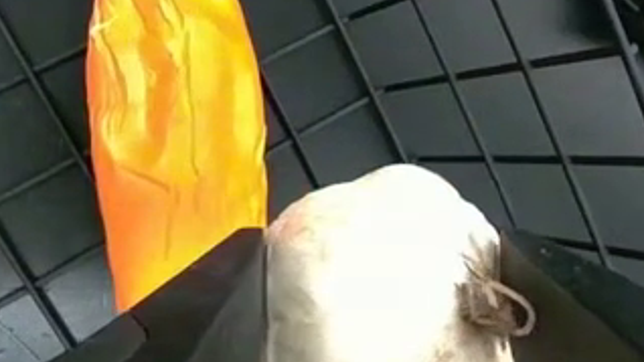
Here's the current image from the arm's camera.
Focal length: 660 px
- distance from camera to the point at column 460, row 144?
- Around 22.1 centimeters.
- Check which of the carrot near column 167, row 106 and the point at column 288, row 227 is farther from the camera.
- The carrot near column 167, row 106.
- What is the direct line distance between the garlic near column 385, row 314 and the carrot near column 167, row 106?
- Around 8.3 centimeters.
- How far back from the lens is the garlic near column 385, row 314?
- Around 10.2 centimeters.
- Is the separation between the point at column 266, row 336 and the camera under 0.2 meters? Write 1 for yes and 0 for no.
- 1
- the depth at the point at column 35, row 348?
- Around 18.9 centimeters.
